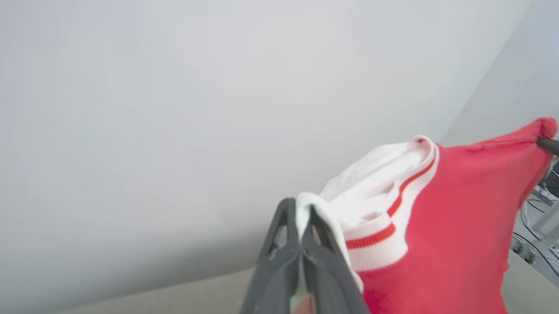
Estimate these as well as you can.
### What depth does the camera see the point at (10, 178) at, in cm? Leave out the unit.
28.8

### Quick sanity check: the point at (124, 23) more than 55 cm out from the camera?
nope

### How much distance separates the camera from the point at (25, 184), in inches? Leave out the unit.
11.7

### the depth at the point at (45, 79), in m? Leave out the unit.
0.253

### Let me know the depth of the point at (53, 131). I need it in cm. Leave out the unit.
28.0

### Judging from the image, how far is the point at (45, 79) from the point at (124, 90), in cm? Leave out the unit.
5.8

